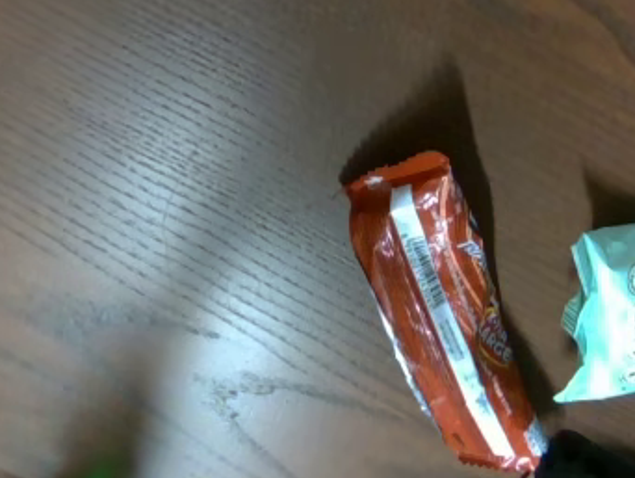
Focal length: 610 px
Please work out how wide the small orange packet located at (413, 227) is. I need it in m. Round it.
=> 0.05 meters
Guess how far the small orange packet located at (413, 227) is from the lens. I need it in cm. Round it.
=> 23 centimeters
